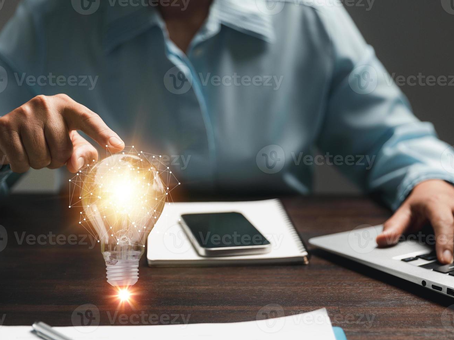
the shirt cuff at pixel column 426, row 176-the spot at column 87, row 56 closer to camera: shirt cuff at pixel column 426, row 176
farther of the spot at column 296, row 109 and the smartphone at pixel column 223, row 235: spot at column 296, row 109
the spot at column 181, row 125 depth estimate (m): 1.15
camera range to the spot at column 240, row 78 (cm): 118
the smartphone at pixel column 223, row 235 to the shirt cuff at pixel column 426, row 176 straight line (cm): 34
